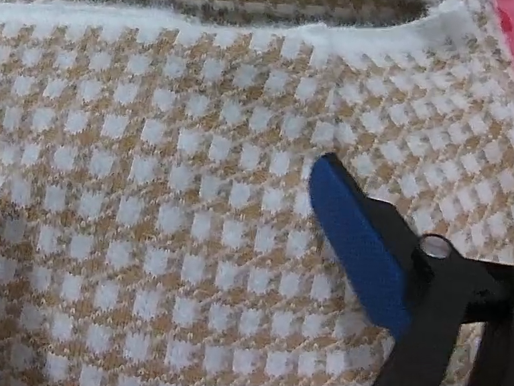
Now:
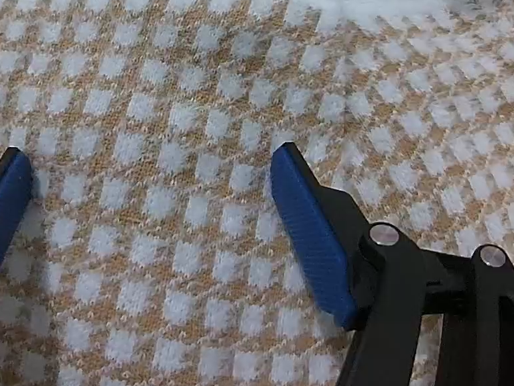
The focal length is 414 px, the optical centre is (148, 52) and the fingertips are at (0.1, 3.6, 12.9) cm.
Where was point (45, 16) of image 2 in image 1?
[60, 44]
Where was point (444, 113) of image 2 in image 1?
[419, 143]
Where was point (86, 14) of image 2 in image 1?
[100, 44]
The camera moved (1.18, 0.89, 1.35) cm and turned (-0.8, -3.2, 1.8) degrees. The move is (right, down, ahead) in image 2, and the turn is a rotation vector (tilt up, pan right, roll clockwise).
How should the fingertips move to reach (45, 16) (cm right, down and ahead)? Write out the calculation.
Same point in image 1: (60, 44)
Lens distortion: small
Corrected for the turn = (60, 44) rotated by (0.8, 3.2, -1.8) degrees = (84, 41)
Disparity in x = 84 − 45 = 39 px
Pixels from centre = 84 − 148 = -64 px
Depth = (focal length × move right − pixels from centre × move ahead) ÷ disparity = (414 × 1.18 − (-64) × 1.35) ÷ 39 = (488.52 − (-86.4)) ÷ 39 = 574.92 ÷ 39 = 14.7 cm
Right of the camera = (x − centre x) × depth ÷ focal length = (45 − 148) × 14.7 ÷ 414 = -3.7 cm
Down from the camera = (y − centre y) × depth ÷ focal length = (16 − 52) × 14.7 ÷ 414 = -1.3 cm
From the fingertips = (right, down, depth) − fingertips = (-3.7, -1.3, 14.7) − (0.1, 3.6, 12.9) = (-3.8, -4.9, 1.8) cm
Between the fingers? no
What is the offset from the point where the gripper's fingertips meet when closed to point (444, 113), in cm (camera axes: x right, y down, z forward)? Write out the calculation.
Same point in image 1: (419, 143)
Lens distortion: too large to triangulate
Depth by eye ≈ 10.8 cm
Right of the camera ≈ 9.6 cm
Down from the camera ≈ 2.0 cm
From the fingertips = (right, down, depth) − fingertips = (9.6, 2.0, 10.8) − (0.1, 3.6, 12.9) = (9.5, -1.6, -2.1) cm
Between the fingers? no
